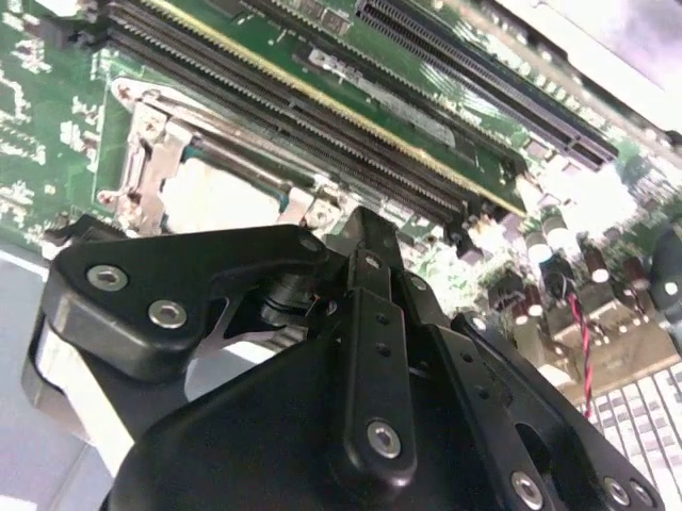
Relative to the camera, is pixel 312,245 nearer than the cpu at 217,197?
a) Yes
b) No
a) Yes

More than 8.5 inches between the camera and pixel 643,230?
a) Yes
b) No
b) No

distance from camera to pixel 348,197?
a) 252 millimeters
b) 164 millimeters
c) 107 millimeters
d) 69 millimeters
b) 164 millimeters

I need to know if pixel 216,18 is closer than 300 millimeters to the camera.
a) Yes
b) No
a) Yes

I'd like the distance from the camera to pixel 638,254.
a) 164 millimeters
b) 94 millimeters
a) 164 millimeters

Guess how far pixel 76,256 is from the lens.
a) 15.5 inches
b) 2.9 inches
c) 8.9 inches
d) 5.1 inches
b) 2.9 inches

